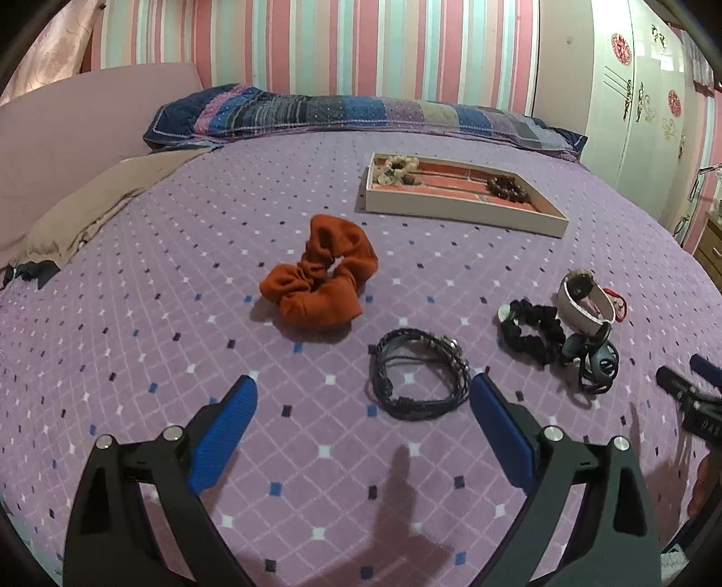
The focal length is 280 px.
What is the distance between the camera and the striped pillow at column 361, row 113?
Looks like 38.0 inches.
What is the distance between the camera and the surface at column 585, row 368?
Looks like 6.3 inches.
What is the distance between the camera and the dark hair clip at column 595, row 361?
Looks like 5.8 inches.
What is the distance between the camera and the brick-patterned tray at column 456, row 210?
Looks like 14.4 inches.
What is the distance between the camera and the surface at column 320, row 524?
Looks like 4.4 inches.
